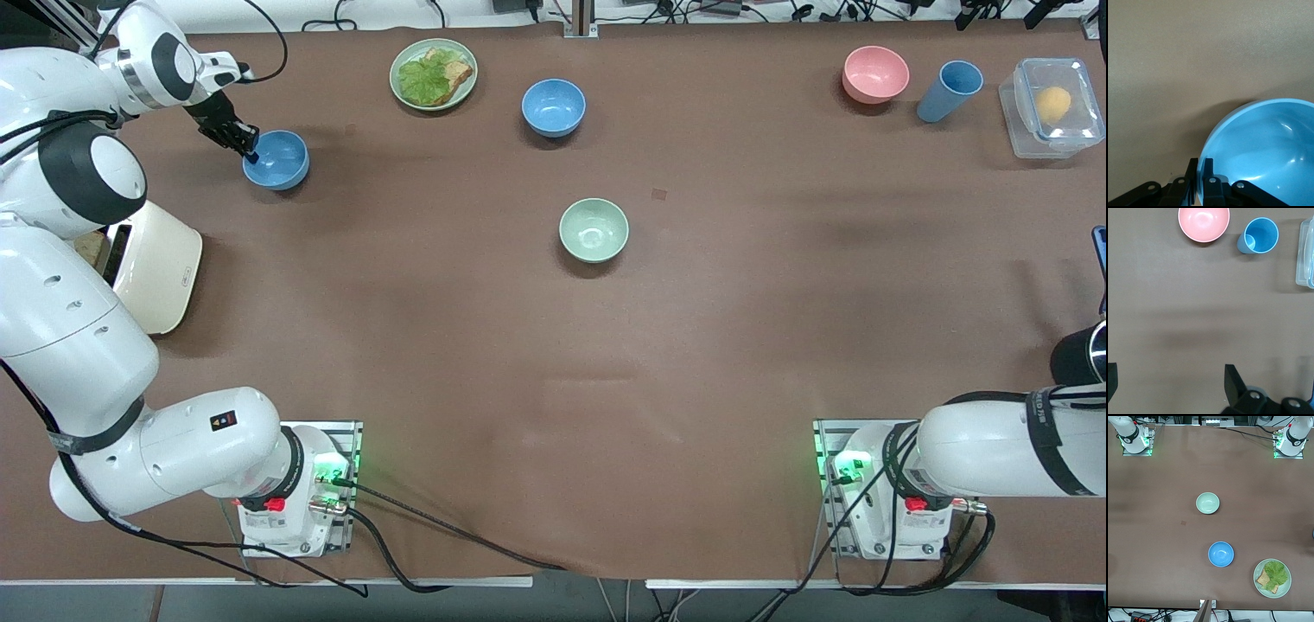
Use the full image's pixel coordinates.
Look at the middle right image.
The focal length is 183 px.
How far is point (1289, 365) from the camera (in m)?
0.580
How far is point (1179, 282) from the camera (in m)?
0.545
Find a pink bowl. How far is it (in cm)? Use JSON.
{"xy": [1203, 215], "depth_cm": 51.0}
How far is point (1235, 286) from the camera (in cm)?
54.9
